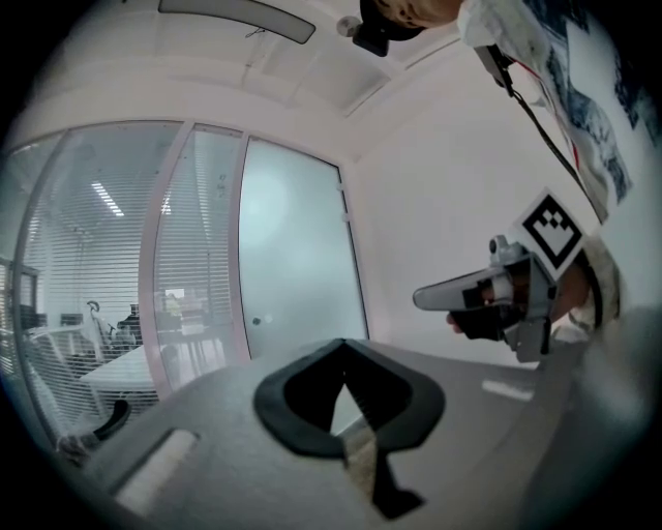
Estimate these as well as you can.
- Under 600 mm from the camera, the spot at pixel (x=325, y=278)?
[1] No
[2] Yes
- [1] No
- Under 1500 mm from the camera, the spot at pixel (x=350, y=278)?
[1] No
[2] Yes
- [2] Yes
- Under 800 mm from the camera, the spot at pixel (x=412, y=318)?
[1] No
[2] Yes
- [1] No
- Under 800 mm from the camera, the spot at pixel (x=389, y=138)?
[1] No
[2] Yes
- [1] No
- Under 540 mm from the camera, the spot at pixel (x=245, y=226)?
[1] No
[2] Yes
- [1] No
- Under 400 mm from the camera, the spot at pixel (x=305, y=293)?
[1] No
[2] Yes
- [1] No
